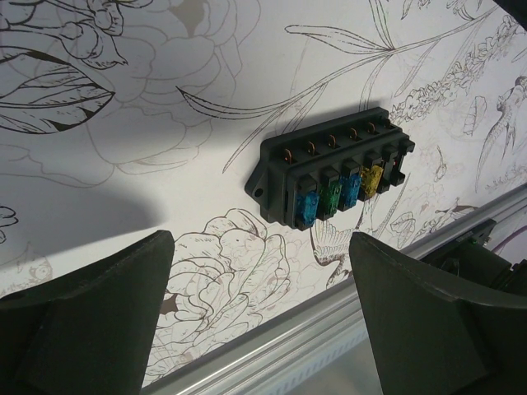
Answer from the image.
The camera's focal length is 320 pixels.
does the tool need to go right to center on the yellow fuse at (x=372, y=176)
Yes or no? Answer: Yes
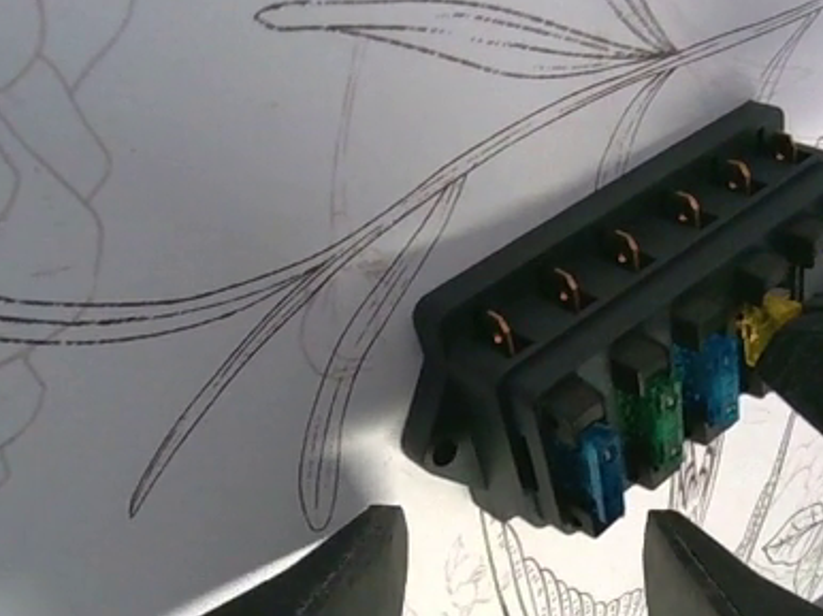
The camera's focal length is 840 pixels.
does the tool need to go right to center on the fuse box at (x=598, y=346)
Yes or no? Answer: Yes
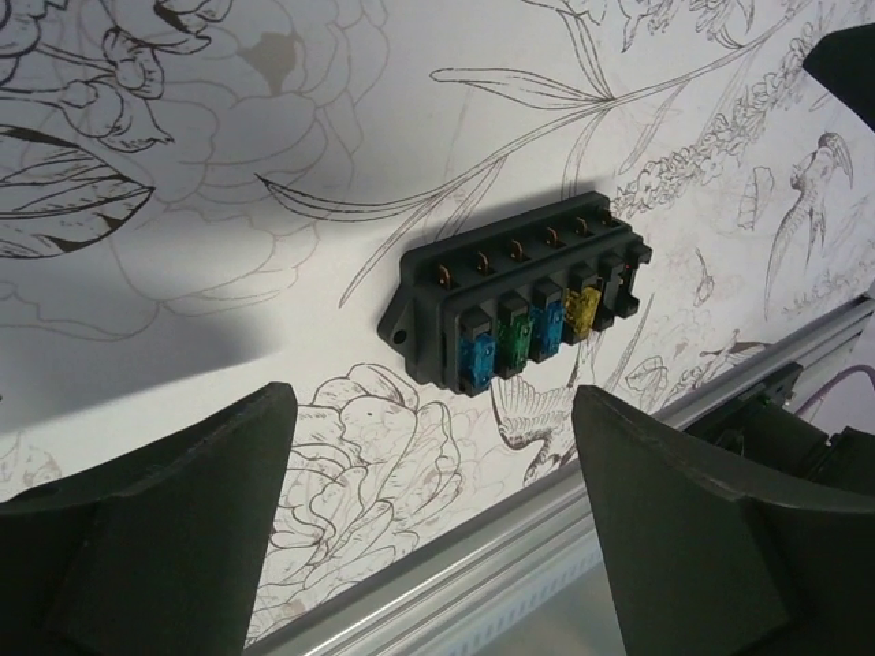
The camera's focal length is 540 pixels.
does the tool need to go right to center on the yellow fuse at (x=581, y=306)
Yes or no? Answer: Yes
